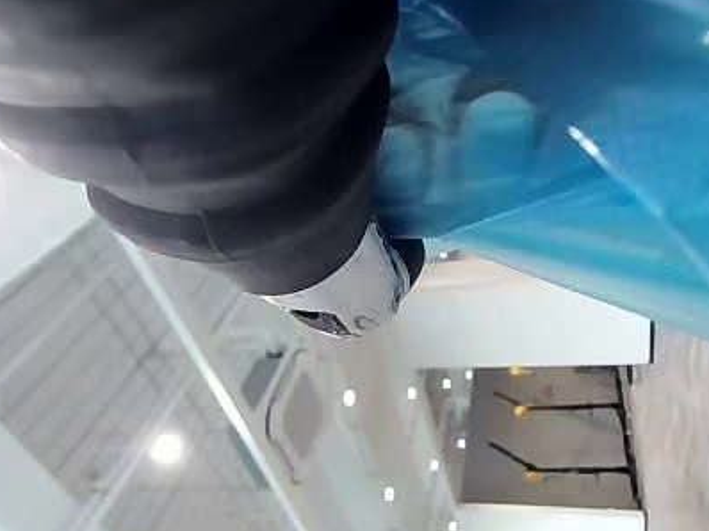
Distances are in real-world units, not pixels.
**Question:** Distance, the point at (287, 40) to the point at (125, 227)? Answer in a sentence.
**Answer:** The estimated distance from the point at (125, 227) to the point at (287, 40) is 4.5 cm.

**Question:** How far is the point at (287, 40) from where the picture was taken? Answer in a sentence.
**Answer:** The distance between the lens and the point at (287, 40) is 6.9 cm.

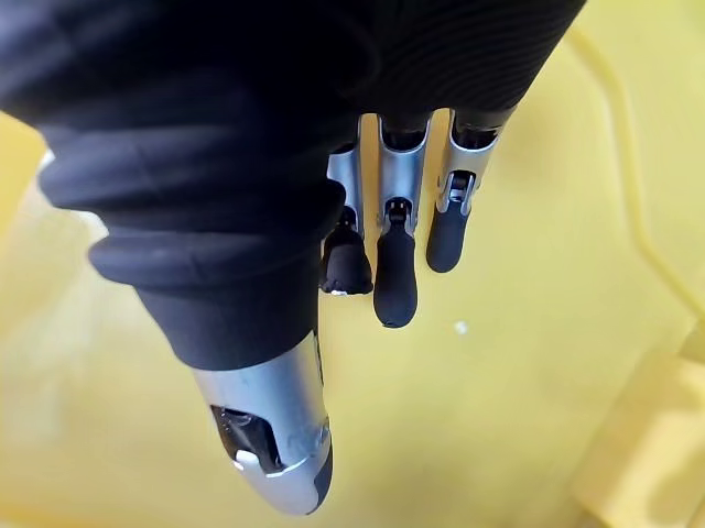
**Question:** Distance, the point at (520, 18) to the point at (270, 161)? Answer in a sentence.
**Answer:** The estimated distance from the point at (270, 161) to the point at (520, 18) is 4.8 cm.

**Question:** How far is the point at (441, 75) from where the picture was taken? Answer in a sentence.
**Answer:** The distance between the lens and the point at (441, 75) is 6.1 cm.

